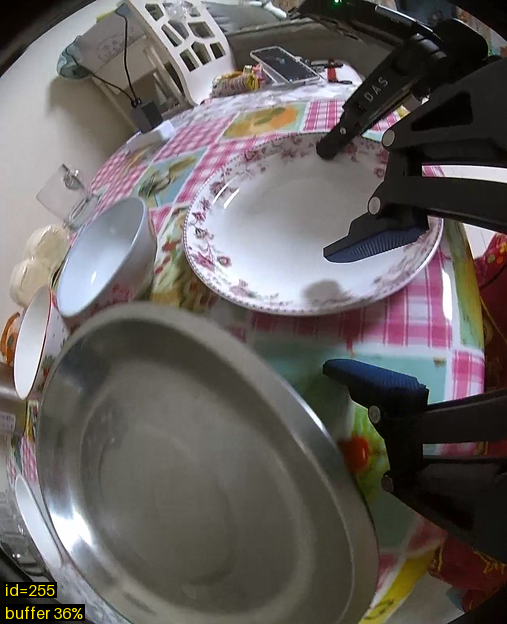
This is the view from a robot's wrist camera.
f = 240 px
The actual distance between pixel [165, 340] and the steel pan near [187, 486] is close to 8 cm.
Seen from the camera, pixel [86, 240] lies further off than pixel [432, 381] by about 8 cm.
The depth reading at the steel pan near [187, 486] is 10 cm.
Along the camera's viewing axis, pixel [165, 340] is 10 cm out.
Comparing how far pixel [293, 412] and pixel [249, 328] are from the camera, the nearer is pixel [293, 412].
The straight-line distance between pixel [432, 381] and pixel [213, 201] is 20 cm.
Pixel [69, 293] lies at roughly 16 cm from the camera.
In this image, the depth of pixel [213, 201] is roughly 18 cm.
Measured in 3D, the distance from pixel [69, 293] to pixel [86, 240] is 6 cm.
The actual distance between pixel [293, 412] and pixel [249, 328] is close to 9 cm.
